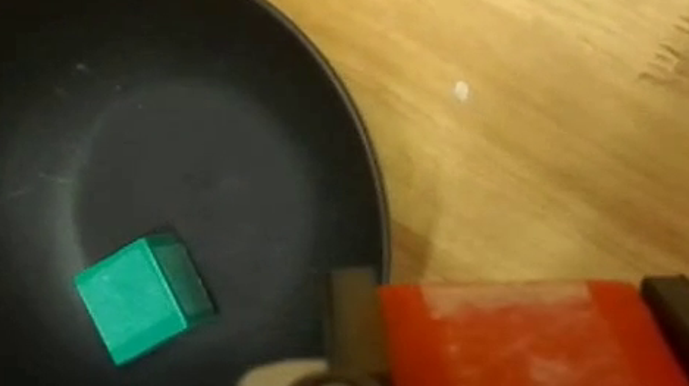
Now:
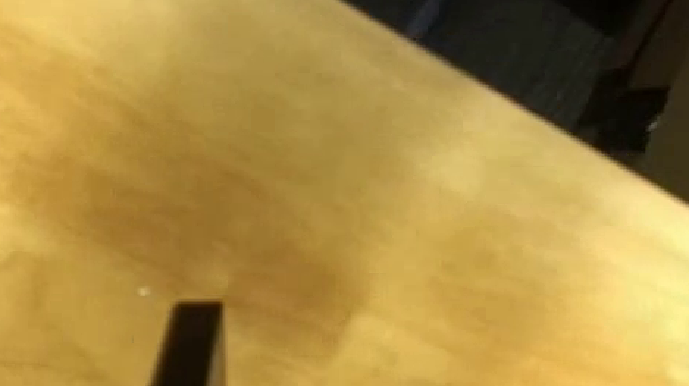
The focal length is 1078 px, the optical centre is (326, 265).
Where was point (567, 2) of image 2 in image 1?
out of view
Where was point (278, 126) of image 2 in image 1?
out of view
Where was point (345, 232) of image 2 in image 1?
out of view
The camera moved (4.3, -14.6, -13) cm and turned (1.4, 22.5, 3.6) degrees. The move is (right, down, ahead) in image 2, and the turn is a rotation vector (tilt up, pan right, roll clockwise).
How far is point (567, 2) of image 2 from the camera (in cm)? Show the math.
Same point in image 1: out of view, so can't triangulate
Depth by eye ≈ 120.8 cm
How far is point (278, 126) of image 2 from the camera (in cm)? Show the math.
Same point in image 1: out of view, so can't triangulate
Depth by eye ≈ 45.7 cm
